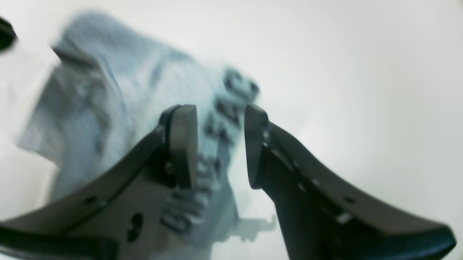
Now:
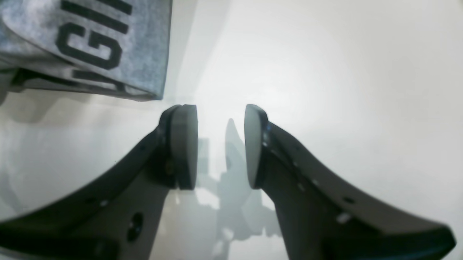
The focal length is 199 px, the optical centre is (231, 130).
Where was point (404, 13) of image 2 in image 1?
[394, 147]
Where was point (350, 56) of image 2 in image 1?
[354, 173]
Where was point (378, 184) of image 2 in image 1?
out of view
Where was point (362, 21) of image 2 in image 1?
[364, 149]
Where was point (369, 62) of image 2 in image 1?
[368, 179]
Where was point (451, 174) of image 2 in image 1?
out of view
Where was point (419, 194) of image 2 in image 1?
out of view
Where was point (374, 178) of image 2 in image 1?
out of view
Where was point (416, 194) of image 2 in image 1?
out of view
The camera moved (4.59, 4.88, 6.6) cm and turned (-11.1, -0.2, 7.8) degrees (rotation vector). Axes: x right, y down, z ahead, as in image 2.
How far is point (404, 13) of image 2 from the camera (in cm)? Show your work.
In image 1: (394, 147)
Lens distortion: small
Without the rotation = (394, 147) rotated by (11.1, 0.2, -7.8) degrees = (395, 86)
Parallax in y = 86 - 13 = 73 px
Pixels from centre = 86 - 130 = -44 px
Depth = (focal length * move down - pixels from centre * move ahead) / parallax = (199 * 4.88 - (-44) * 6.6) / 73 = (971.12 - (-290.4)) / 73 = 1261.52 / 73 = 17.3 cm
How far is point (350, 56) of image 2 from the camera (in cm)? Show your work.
In image 1: (354, 173)
Lens distortion: small
Without the rotation = (354, 173) rotated by (11.1, 0.2, -7.8) degrees = (355, 117)
Parallax in y = 117 - 56 = 61 px
Pixels from centre = 117 - 130 = -13 px
Depth = (focal length * move down - pixels from centre * move ahead) / parallax = (199 * 4.88 - (-13) * 6.6) / 61 = (971.12 - (-85.8)) / 61 = 1056.92 / 61 = 17.3 cm
